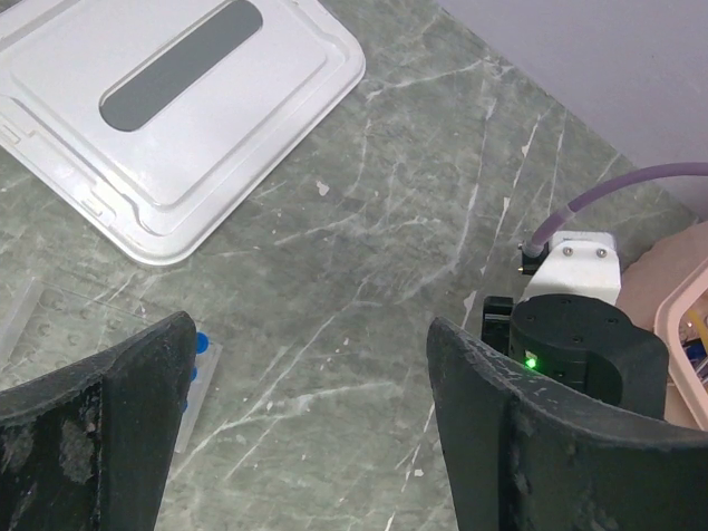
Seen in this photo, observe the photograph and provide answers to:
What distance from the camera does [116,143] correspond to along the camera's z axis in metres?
0.350

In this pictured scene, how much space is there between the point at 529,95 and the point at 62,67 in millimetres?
473

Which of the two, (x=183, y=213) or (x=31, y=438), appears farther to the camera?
(x=183, y=213)

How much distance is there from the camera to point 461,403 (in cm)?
11.2

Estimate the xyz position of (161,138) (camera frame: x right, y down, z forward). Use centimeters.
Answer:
(-14.9, -9.8, 36.4)

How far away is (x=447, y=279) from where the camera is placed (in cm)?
46.4

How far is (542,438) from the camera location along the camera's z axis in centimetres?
7.0

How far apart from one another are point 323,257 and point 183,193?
0.415ft

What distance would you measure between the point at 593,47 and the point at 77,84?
1.621 ft

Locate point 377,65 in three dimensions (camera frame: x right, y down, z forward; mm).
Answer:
(23, -199, 481)

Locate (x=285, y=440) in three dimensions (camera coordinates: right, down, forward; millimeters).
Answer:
(-53, 136, 372)

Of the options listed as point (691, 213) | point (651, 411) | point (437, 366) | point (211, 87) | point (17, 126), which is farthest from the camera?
point (691, 213)

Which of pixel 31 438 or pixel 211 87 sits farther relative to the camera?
pixel 211 87

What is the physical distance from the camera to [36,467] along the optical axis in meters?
0.066

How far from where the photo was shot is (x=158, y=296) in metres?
0.353

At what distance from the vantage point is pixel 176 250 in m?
0.354

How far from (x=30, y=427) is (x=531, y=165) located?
0.550 meters

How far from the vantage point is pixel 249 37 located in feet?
1.355

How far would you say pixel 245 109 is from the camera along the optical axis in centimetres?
39.9

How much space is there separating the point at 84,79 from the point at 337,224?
22.8 centimetres

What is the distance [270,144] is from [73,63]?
0.521 feet

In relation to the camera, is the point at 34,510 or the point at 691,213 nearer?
the point at 34,510

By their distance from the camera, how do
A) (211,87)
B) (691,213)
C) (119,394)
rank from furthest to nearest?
1. (691,213)
2. (211,87)
3. (119,394)
